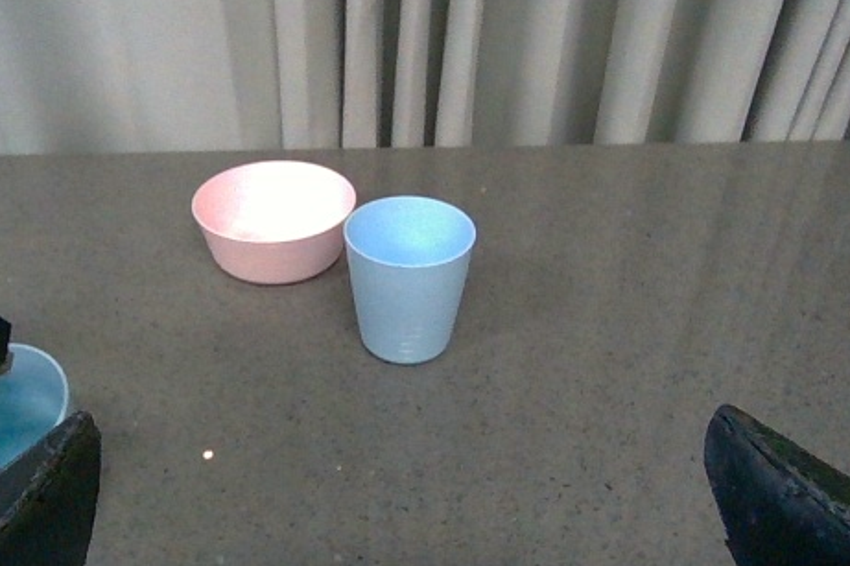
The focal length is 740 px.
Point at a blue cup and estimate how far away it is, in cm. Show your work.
Pixel: (410, 242)
Opposite edges: (410, 196), (410, 362)
Size in pixels = 362 - 196 = 166 px
Physical size ≈ 10.4 cm
Depth = focal length * physical size / size in pixels = 740 * 10.4 / 166 = 46.4 cm
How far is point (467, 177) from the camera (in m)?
0.661
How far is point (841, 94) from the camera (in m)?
0.681
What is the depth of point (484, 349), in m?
0.465
